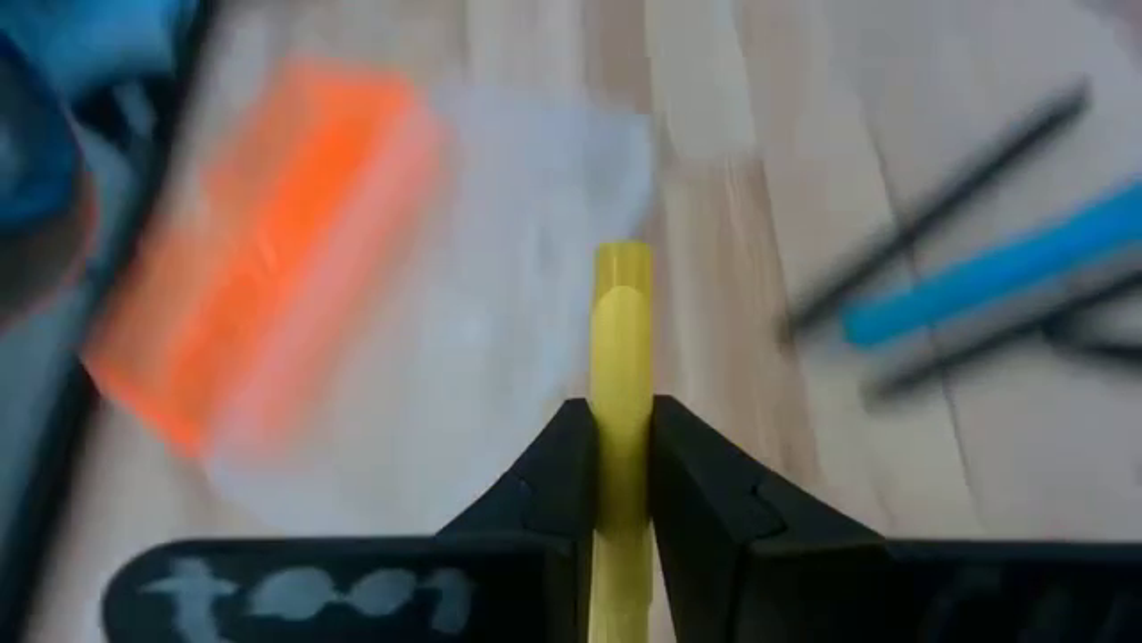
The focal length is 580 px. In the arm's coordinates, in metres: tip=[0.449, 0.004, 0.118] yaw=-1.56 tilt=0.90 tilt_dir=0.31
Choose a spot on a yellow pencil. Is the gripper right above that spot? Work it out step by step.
Yellow pencil: at (621, 402)
Going straight down, the gripper lands at: (628, 429)
Gap right in the picture ~ 0.003 m
Gap up in the picture ~ -0.001 m
Picture right, in the arm's axes = (cos(yaw), sin(yaw)) = (cos(-1.56), sin(-1.56)) = (0.011, -1.000)
Picture up, in the arm's axes = (-sin(yaw), cos(yaw)) = (1.000, 0.011)
Move = gap right * picture right + gap up * picture up = 0.003 * (0.011, -1.000) + (-0.001) * (1.000, 0.011) = (-0.001, -0.003) m
New position = tip + move = (0.449, 0.004) + (-0.001, -0.003) = (0.448, 0.001) m
Length of the move = sqrt((-0.001)**2 + (-0.003)**2) = 0.003 m
Lined up (within 0.02 m)? 0.003 < 0.02, so yes
